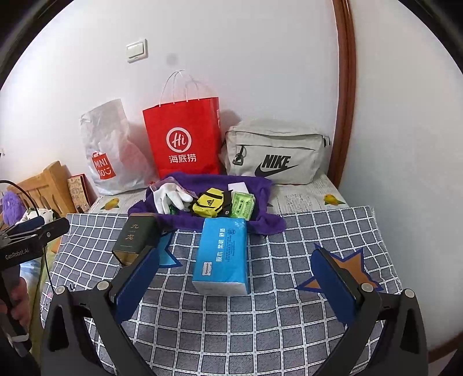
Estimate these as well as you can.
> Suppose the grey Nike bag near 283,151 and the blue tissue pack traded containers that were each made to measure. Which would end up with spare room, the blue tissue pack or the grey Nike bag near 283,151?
the blue tissue pack
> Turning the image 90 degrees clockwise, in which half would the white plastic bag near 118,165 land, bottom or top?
top
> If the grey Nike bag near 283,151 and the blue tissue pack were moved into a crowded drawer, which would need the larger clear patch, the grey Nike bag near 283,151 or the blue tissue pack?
the grey Nike bag
